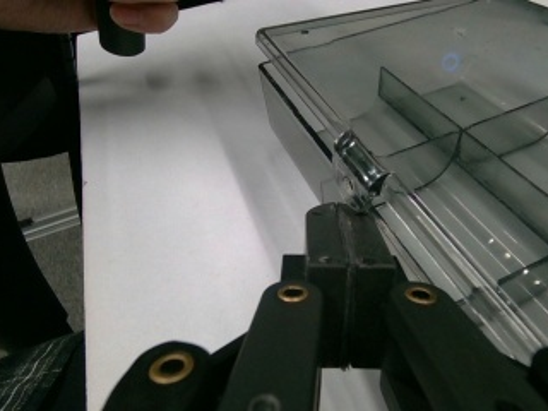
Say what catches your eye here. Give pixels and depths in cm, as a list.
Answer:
- compartment box (483,172): 15.9 cm

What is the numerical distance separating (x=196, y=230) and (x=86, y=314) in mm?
51

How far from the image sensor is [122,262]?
0.518 feet

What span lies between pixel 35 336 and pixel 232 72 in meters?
0.294

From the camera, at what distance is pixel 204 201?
17.6 cm

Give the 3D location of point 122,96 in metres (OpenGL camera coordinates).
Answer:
(-0.101, 0.073, -0.256)

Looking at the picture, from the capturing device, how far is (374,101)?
0.193 meters

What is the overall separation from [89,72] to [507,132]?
0.928ft

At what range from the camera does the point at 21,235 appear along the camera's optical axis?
309mm

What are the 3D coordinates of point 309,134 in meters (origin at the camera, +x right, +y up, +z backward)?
(0.011, 0.022, -0.117)

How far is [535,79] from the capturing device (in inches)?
6.53

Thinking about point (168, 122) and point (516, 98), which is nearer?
point (516, 98)

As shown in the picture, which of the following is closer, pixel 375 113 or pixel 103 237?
pixel 103 237

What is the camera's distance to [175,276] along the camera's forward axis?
14.9 centimetres

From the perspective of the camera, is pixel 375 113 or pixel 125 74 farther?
pixel 125 74

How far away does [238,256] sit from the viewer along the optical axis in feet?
0.496

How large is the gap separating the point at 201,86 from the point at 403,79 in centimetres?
13.2

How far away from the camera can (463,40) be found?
7.34 inches
